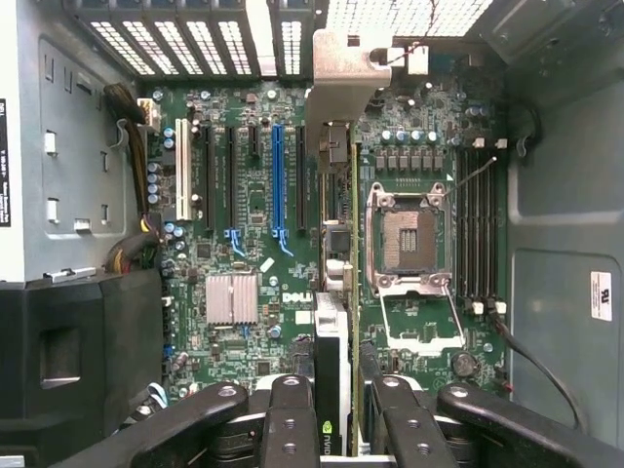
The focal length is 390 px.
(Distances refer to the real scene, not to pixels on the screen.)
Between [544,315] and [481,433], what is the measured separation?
0.825 feet

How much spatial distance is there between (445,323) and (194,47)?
30.7 cm

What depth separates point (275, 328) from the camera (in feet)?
1.111

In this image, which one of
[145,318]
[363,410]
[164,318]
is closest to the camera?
[363,410]

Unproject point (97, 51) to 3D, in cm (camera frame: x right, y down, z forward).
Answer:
(-15.1, -13.3, 27.0)

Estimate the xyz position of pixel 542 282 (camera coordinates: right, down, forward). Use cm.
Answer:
(18.4, 3.5, 30.2)

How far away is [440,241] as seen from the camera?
34.6cm

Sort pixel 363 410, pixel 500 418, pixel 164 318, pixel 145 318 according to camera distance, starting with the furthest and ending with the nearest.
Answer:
1. pixel 164 318
2. pixel 145 318
3. pixel 363 410
4. pixel 500 418

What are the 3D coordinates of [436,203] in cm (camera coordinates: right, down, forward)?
(11.1, -3.2, 34.1)

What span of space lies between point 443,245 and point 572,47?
172 millimetres

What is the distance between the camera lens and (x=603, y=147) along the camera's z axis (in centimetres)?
24.2

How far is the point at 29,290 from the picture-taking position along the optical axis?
193 mm

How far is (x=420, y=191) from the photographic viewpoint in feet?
1.131

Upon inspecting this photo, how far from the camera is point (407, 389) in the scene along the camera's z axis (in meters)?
0.104

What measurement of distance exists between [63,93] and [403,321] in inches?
12.13

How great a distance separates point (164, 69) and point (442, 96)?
0.791 ft

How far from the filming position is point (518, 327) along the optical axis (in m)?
0.336

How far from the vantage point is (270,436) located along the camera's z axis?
0.077m

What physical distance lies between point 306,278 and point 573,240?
0.206m

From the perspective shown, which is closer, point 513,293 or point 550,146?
point 550,146

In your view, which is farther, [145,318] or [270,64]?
[270,64]

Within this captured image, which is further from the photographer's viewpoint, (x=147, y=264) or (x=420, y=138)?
(x=420, y=138)

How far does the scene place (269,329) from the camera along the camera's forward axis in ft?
1.127
